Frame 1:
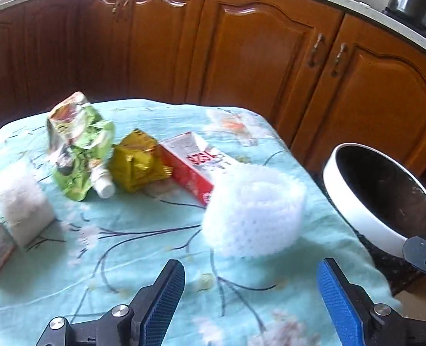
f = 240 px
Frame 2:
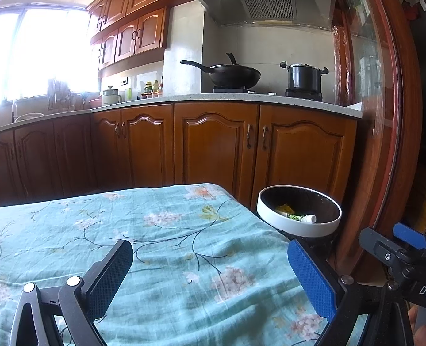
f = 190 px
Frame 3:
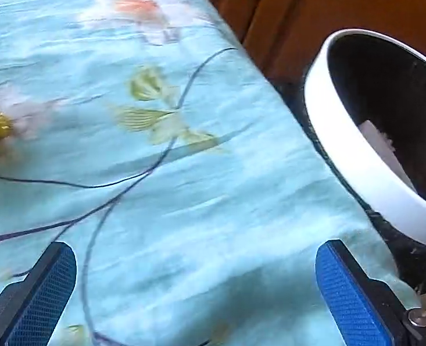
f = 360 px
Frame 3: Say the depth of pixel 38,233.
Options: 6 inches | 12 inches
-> 6 inches
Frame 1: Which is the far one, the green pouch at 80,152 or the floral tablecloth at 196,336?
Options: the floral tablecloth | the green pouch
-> the green pouch
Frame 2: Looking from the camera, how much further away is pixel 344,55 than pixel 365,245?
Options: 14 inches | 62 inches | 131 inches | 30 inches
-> 30 inches
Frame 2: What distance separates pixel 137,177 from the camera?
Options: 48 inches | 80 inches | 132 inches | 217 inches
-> 48 inches
